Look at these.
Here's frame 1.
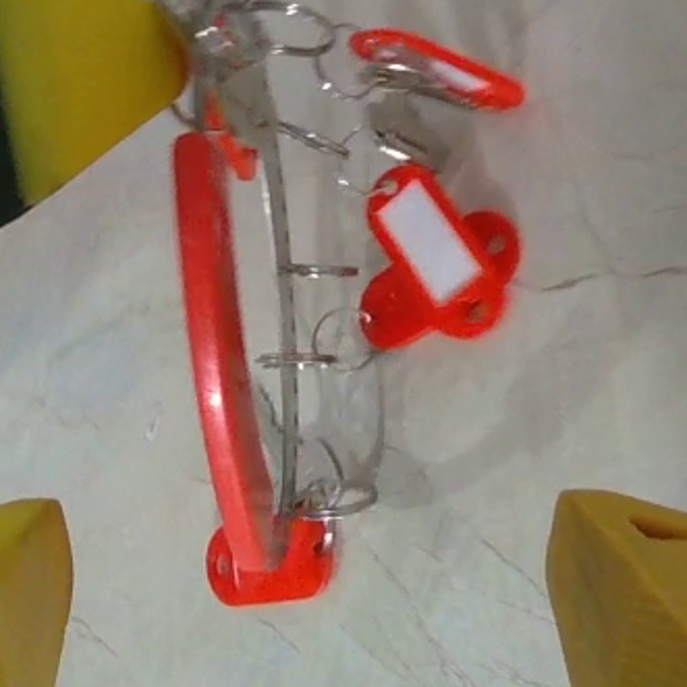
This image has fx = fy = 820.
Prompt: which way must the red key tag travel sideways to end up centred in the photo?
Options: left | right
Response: left

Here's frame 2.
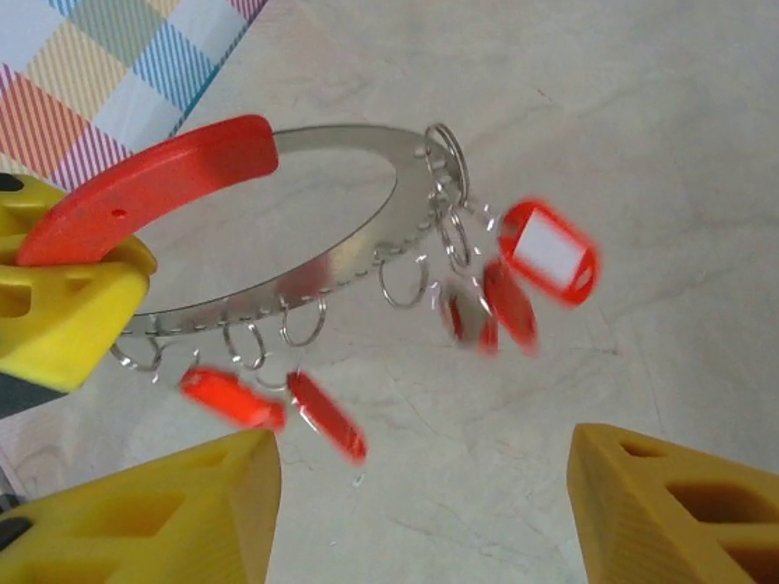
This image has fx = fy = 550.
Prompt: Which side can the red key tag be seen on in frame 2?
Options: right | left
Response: right

